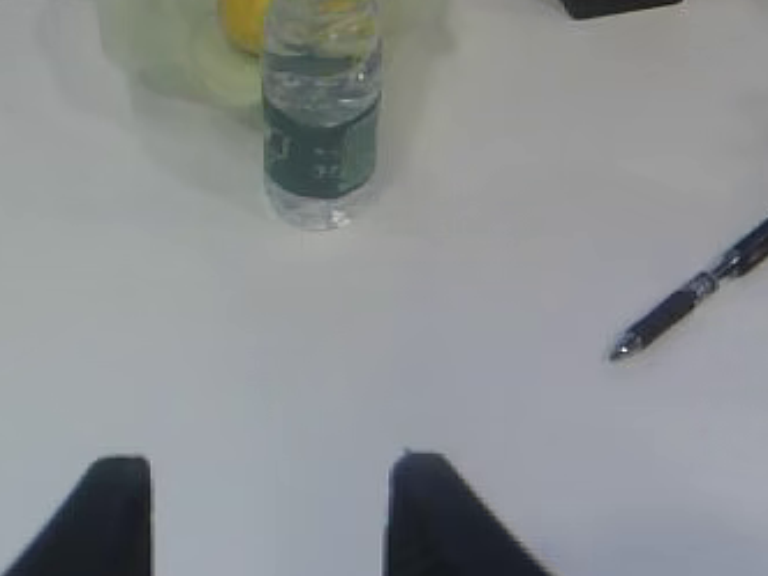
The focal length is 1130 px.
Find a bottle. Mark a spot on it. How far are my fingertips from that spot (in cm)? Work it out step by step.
Where the fingertips would meet: at (268, 536), depth ~ 12.0 cm
Bottle: at (320, 61), depth ~ 52.4 cm
Ahead = object depth - fingertip depth = 52.4 - 12.0 = 40.4 cm
Right of the fingertips ~ 3.1 cm
Down from the fingertips ~ -11.3 cm
Distance = sqrt(ahead**2 + right**2 + down**2) = sqrt(40.4**2 + 3.1**2 + (-11.3)**2) = 42.1 cm
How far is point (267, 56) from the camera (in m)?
0.545
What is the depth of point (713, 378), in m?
0.537
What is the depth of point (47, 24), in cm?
72.7
